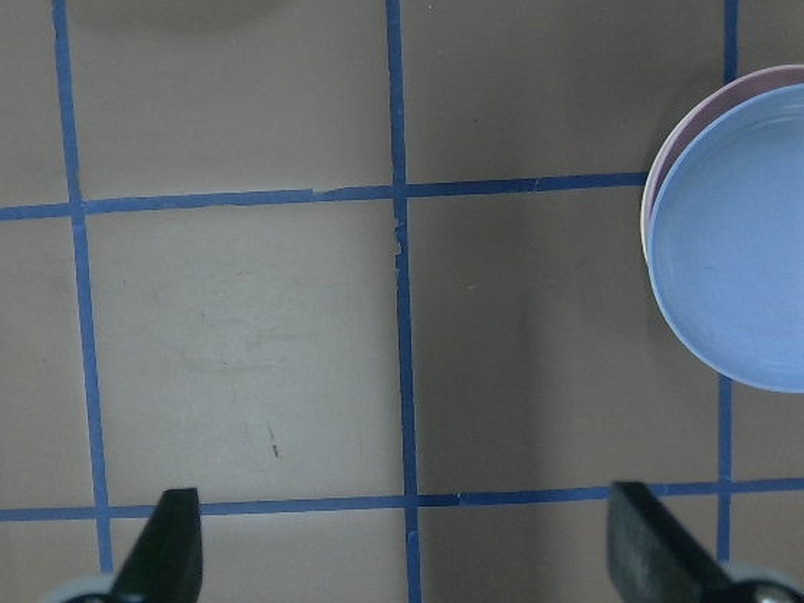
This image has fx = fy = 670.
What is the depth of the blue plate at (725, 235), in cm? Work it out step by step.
Actual size ≈ 18.2 cm
Edge pixels: (726, 112), (726, 374)
Size in pixels = 374 - 112 = 262 px
Distance from the camera = focal length * actual size / size in pixels = 670 * 18.2 / 262 = 46.5 cm
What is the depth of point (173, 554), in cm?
12.4
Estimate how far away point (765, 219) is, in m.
0.48
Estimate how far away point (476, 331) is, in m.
0.50
